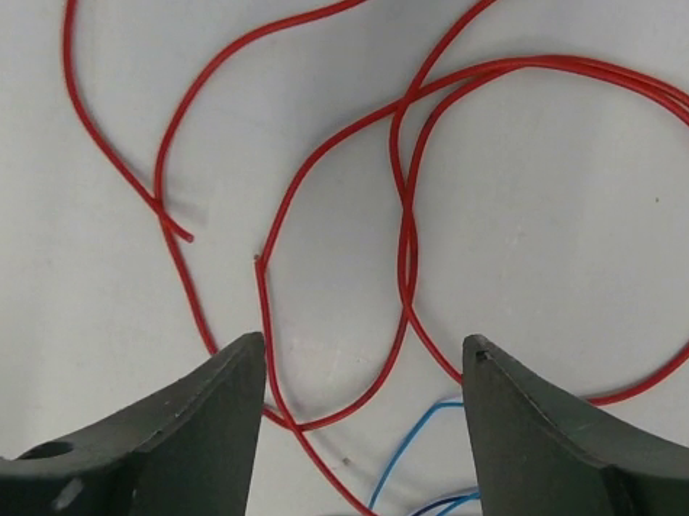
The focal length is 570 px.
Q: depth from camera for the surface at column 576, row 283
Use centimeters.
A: I'd say 21.4 cm.
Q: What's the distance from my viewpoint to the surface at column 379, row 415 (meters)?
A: Roughly 0.235 m.
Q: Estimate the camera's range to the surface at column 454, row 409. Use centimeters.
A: 23.1 cm from the camera.
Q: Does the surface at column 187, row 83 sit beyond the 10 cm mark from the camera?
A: Yes
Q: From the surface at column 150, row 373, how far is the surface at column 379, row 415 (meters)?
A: Estimated: 0.098 m.
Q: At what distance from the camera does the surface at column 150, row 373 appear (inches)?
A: It's roughly 9.4 in from the lens.
